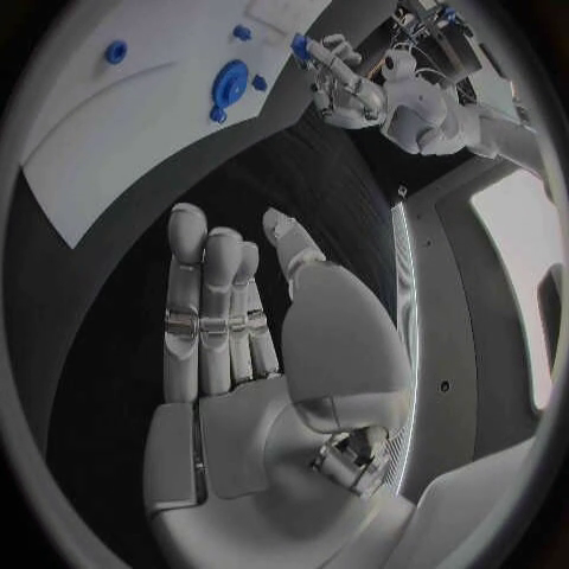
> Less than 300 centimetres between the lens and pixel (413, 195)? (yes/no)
Yes.
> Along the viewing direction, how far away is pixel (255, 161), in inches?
35.0 inches from the camera.
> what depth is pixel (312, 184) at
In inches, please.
43.6 inches, roughly.
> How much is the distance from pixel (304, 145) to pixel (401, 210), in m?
roughly 1.741 metres
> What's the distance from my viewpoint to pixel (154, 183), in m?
It's roughly 0.170 metres from the lens.
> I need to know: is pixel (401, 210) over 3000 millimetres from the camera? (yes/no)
No.
